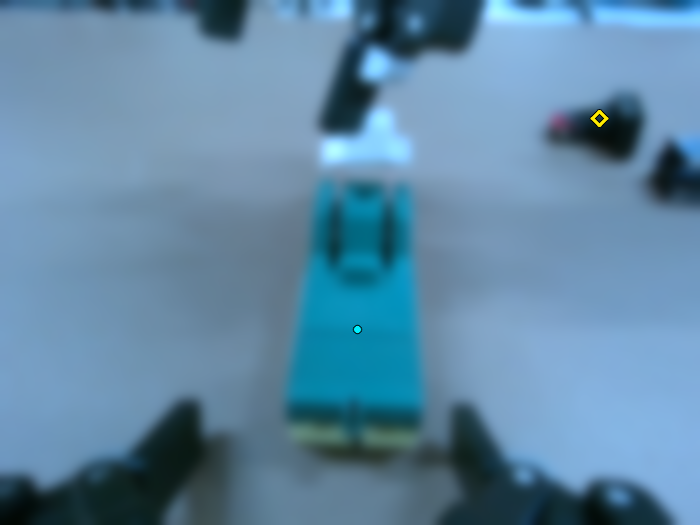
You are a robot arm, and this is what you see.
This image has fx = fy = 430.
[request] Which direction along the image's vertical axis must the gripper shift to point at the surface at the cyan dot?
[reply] Up
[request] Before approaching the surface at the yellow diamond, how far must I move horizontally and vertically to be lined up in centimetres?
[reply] Right: 19.8 cm, up: 16.1 cm
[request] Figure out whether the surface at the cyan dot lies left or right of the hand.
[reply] Right
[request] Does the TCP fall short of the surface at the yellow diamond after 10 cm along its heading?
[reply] Yes
